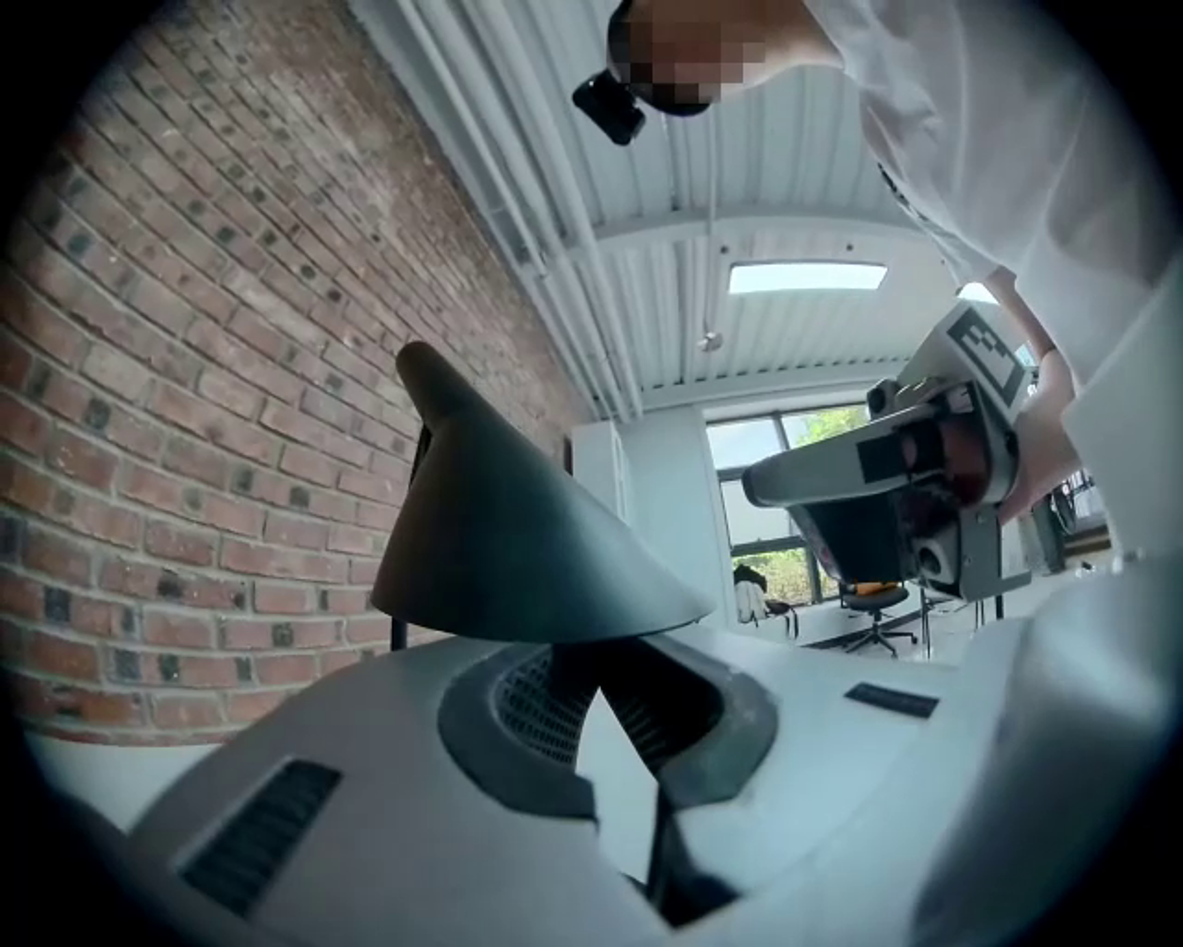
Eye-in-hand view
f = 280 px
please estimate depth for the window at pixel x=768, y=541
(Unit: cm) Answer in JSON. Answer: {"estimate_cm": 262.8}
